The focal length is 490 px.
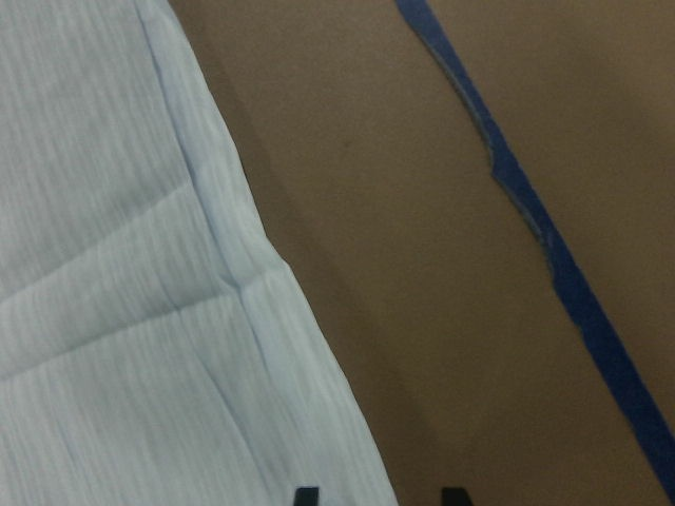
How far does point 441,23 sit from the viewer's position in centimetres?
17.6

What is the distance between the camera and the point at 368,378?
0.167 m

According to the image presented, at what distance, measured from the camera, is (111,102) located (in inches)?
7.65

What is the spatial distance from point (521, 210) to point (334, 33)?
0.310 feet

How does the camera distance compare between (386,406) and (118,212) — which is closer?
(386,406)

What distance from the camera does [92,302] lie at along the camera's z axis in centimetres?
18.7

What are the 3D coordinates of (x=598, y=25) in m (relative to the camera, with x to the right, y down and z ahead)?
(0.089, -0.078, 0.167)

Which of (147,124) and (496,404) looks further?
(147,124)

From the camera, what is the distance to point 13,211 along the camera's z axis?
19.6 cm

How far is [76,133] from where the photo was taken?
0.195 meters

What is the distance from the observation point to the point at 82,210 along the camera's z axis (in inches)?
7.54

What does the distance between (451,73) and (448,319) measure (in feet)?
0.286

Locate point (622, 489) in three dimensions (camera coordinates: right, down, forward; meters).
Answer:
(0.088, 0.074, 0.151)

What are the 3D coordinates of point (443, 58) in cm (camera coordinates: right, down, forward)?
(3.7, -6.9, 17.5)

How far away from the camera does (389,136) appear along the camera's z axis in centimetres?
17.5

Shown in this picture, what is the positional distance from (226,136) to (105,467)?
0.428 feet

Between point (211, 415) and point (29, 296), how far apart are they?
8.8 cm

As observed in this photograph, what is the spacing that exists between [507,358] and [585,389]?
0.025 metres

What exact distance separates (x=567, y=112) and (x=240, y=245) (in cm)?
12.3

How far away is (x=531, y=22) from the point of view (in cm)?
17.1

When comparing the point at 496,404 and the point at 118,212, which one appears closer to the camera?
the point at 496,404
